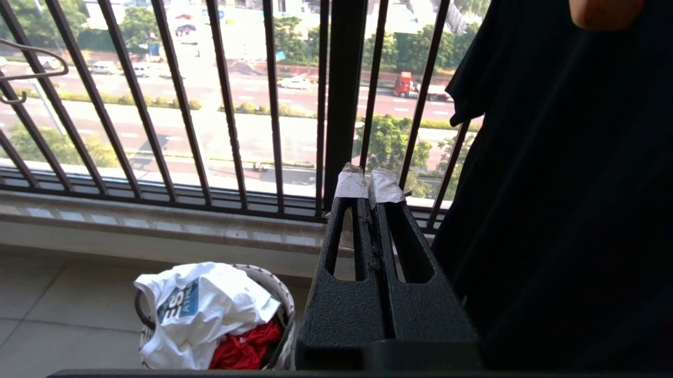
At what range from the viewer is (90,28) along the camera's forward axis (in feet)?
2.753

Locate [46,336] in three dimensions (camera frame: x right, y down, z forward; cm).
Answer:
(-97.9, 50.3, 114.9)

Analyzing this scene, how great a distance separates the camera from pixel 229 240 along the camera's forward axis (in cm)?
116.0

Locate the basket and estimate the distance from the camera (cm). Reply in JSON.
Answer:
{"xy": [278, 294], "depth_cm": 95.4}

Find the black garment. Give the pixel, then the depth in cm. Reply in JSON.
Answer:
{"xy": [551, 209], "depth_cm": 42.9}

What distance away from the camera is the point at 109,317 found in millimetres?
1205

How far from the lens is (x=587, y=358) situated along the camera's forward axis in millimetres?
392

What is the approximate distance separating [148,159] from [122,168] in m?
0.079

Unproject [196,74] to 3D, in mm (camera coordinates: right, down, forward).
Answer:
(-369, -295, 898)

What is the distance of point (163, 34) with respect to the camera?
822mm

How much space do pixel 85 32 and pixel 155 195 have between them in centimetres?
53.5

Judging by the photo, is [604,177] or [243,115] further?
[243,115]

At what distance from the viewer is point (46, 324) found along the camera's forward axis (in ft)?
3.861

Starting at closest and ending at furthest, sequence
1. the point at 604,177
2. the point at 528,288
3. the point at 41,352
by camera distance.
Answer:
the point at 604,177 → the point at 528,288 → the point at 41,352

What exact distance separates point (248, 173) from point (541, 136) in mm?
898

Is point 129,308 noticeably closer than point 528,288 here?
No

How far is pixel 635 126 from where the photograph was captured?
322mm

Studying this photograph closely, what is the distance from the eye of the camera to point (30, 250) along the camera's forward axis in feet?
4.358

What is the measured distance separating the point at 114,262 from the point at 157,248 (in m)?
0.250
